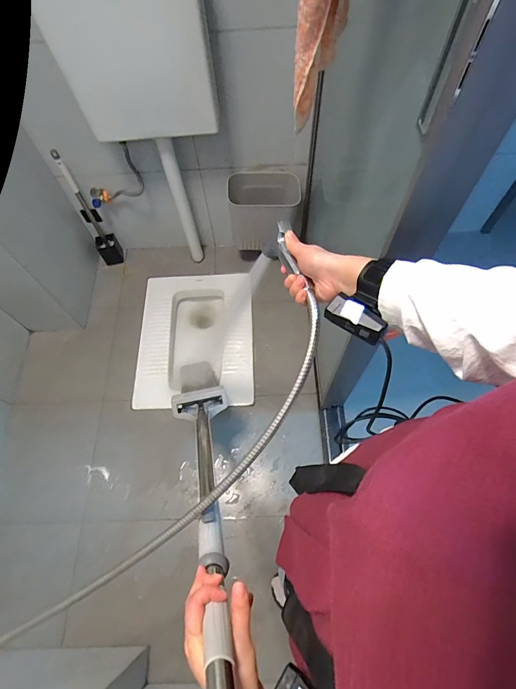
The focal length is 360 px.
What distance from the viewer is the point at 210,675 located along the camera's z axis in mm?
312

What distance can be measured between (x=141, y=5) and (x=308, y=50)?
534mm

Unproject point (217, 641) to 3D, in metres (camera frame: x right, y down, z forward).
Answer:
(-0.038, 0.282, 0.347)

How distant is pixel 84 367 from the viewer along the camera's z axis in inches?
55.30

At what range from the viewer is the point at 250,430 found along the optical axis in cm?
130.6

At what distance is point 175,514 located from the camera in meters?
1.158

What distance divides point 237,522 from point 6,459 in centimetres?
83.8

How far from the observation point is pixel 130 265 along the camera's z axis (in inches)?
62.37

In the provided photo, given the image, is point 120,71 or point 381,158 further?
point 381,158

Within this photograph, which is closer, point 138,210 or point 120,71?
point 120,71

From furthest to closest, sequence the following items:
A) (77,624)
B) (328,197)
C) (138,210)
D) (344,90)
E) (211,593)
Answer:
(138,210)
(328,197)
(77,624)
(344,90)
(211,593)

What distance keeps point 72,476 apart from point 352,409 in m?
0.984

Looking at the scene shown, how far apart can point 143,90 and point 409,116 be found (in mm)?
673

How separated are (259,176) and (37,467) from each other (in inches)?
50.38

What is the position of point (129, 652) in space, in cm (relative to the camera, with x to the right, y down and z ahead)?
(-33.9, 81.1, 96.2)

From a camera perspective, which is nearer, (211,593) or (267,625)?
(211,593)

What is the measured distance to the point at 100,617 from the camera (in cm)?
99.5

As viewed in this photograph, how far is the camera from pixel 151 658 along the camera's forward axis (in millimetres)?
981

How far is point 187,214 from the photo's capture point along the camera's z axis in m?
1.438

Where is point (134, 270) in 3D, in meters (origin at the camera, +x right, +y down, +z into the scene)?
(-0.536, -0.319, 1.586)

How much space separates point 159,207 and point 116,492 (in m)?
1.038

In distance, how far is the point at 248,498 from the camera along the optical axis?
3.821 feet

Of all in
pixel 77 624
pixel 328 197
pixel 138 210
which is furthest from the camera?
pixel 138 210
